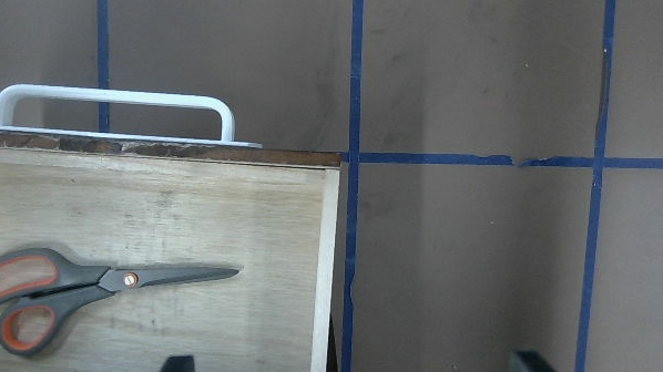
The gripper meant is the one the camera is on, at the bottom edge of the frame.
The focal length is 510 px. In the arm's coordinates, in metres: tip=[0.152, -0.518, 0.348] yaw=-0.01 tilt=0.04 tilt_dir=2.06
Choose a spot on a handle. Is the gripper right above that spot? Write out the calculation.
Handle: pixel (28, 271)
Spot straight below the gripper: (334, 243)
Error right in the picture ≈ -0.233 m
Error up in the picture ≈ -0.025 m
Picture right, in the arm's axes = (cos(yaw), sin(yaw)) = (cos(-0.01), sin(-0.01)) = (1.000, -0.010)
Picture up, in the arm's axes = (-sin(yaw), cos(yaw)) = (0.010, 1.000)
Move = error right · picture right + error up · picture up = -0.233 · (1.000, -0.010) + (-0.025) · (0.010, 1.000) = (-0.233, -0.023) m
New position = tip + move = (0.152, -0.518) + (-0.233, -0.023) = (-0.081, -0.541) m
Length of the move = √((-0.233)² + (-0.023)²) = 0.234 m
Lined up (within 0.02 m)? 0.234 ≥ 0.02, so no
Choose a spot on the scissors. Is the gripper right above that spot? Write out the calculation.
Scissors: pixel (50, 286)
Spot straight below the gripper: (334, 243)
Error right in the picture ≈ -0.214 m
Error up in the picture ≈ -0.035 m
Picture right, in the arm's axes = (cos(yaw), sin(yaw)) = (cos(-0.01), sin(-0.01)) = (1.000, -0.010)
Picture up, in the arm's axes = (-sin(yaw), cos(yaw)) = (0.010, 1.000)
Move = error right · picture right + error up · picture up = -0.214 · (1.000, -0.010) + (-0.035) · (0.010, 1.000) = (-0.214, -0.033) m
New position = tip + move = (0.152, -0.518) + (-0.214, -0.033) = (-0.062, -0.551) m
Length of the move = √((-0.214)² + (-0.033)²) = 0.217 m
Lined up (within 0.02 m)? 0.217 ≥ 0.02, so no
